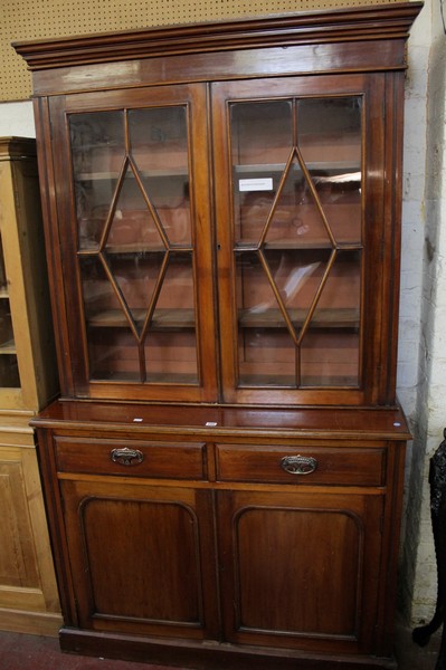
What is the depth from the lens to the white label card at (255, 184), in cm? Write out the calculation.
Edges: (238, 185), (273, 184)
True span across the view ≈ 10.7 cm
Span in the image = √((273 - 238)² + (185 - 184)²) = 35 px
Focal length ≈ 520 px
Distance from the camera = focal length · true span / span in the image = 520 · 10.7 / 35 = 159.0 cm
